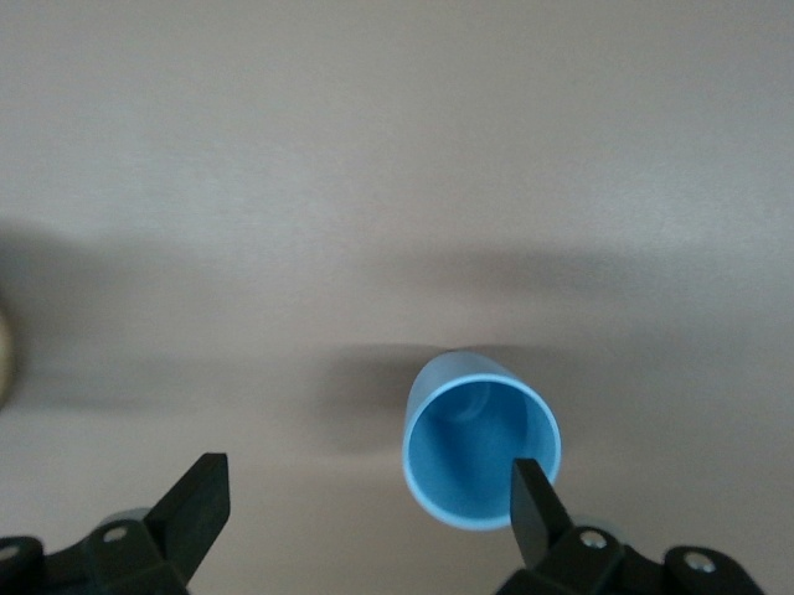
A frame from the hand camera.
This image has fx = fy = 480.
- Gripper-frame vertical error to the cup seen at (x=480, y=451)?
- 1.7 in down
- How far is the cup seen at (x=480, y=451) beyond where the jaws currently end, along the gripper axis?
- 5.2 in
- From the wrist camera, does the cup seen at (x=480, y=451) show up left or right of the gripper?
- Right
